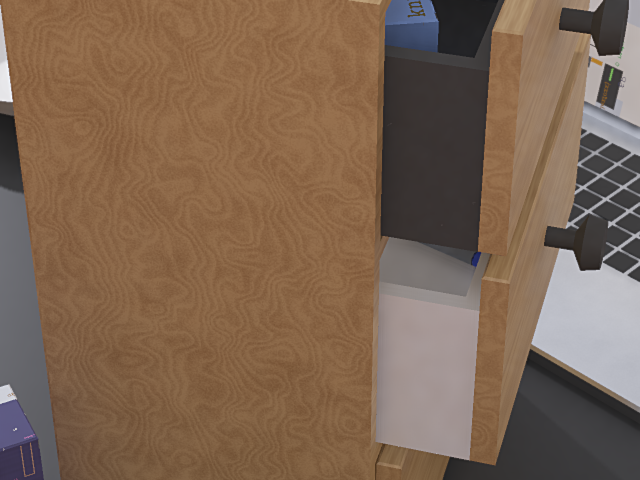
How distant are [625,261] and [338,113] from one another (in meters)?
0.463

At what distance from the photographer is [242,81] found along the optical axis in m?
0.707

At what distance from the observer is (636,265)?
3.679 feet

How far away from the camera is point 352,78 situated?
2.268 ft

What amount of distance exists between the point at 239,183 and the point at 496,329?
0.128 metres

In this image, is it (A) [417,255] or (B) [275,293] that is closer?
(B) [275,293]

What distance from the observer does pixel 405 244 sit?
0.941 metres

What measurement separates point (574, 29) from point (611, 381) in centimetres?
31.1

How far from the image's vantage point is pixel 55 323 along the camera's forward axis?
817mm

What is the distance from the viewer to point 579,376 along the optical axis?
3.414 feet

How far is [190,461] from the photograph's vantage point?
0.846 m

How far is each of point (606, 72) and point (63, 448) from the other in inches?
21.20

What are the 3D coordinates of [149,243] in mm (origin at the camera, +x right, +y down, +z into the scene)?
(-74, 2, 771)

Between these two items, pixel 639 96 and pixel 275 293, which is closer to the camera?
pixel 275 293

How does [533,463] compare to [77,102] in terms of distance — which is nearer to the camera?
[77,102]

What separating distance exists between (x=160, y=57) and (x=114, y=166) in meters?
0.062

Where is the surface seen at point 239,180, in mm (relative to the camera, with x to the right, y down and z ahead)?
(-33, -25, 737)

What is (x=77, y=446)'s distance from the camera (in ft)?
2.829

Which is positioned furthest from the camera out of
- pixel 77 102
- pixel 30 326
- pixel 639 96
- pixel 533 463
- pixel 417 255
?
pixel 639 96

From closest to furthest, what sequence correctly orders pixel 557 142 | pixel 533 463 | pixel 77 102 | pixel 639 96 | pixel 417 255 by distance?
pixel 77 102 → pixel 557 142 → pixel 417 255 → pixel 533 463 → pixel 639 96

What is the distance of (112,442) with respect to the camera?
854mm

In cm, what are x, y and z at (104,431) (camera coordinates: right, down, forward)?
(-10.3, 9.1, 85.1)

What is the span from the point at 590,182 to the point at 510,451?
0.255 metres
